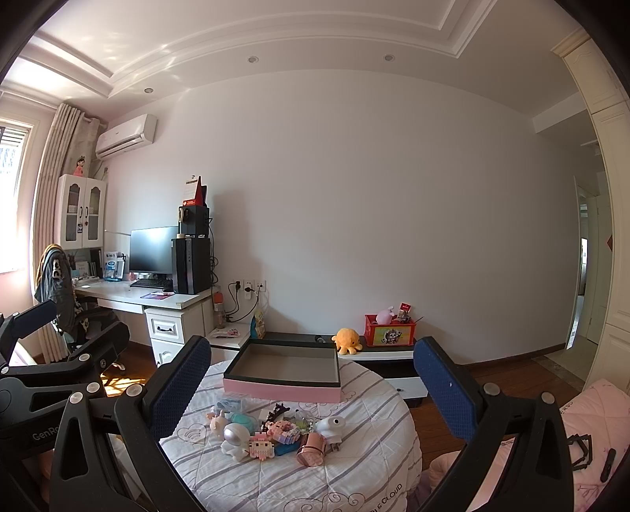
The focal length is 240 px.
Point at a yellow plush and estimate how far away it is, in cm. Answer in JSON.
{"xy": [346, 340], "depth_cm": 143.8}
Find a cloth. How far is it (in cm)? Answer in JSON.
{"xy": [377, 464], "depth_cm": 30.3}
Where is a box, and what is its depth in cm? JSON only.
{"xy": [267, 368], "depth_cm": 65.0}
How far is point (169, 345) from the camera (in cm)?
126.1
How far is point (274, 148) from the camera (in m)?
1.656
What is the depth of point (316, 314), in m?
1.736
